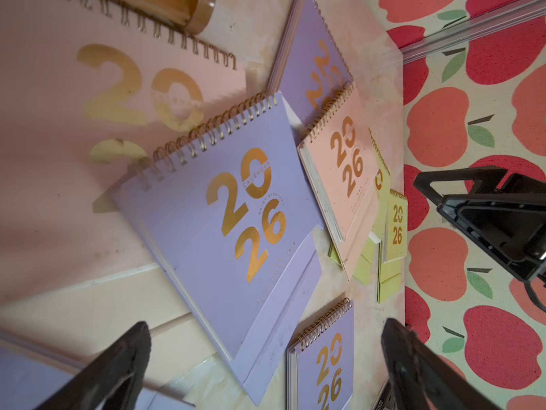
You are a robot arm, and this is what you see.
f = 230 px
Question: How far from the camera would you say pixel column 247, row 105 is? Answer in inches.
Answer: Roughly 6.9 inches.

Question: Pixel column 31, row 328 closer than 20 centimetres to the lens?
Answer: yes

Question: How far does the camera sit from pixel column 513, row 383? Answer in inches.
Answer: 22.8 inches or so.

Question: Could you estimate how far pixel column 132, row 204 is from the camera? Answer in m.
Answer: It's 0.109 metres away.

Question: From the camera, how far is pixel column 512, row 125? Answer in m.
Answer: 0.535 metres, roughly.

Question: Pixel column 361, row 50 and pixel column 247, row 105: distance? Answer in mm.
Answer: Best guess: 328 millimetres.

